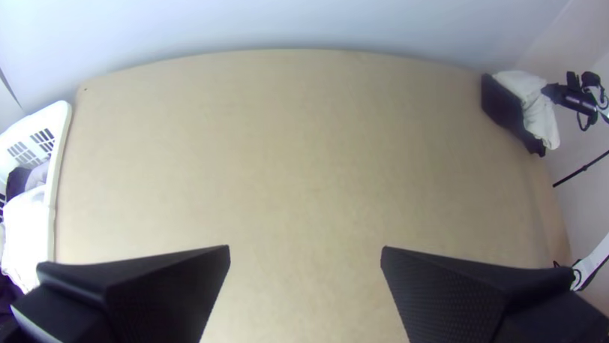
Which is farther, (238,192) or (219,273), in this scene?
(238,192)

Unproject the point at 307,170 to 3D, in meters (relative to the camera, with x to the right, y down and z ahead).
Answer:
(0.004, -0.001, 0.378)

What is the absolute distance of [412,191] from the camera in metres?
0.40

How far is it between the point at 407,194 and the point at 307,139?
0.18 m

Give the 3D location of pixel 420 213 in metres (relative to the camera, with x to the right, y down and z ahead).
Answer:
(0.187, 0.066, 0.384)

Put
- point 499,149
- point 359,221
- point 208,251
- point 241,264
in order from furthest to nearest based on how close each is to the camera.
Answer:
point 499,149
point 359,221
point 241,264
point 208,251

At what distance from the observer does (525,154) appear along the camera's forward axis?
55.0 centimetres

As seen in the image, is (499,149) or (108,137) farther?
(499,149)

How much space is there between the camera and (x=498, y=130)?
552 millimetres

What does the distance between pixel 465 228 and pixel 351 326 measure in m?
0.27

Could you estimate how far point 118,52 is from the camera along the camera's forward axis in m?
0.45

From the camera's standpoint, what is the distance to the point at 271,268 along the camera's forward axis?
306 millimetres

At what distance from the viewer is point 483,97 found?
1.888ft

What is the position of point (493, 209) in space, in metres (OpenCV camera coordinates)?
(0.392, 0.072, 0.426)

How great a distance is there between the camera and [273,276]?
0.30m

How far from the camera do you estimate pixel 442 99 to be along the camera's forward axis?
537 millimetres

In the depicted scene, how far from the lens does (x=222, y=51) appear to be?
0.56 m

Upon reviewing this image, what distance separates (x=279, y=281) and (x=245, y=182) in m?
0.14

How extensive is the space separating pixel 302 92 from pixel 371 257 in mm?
298

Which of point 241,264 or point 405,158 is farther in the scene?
point 405,158

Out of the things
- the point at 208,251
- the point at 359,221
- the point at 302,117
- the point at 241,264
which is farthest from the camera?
the point at 302,117

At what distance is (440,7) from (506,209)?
21.67 inches

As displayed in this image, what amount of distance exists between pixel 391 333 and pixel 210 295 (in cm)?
31.2
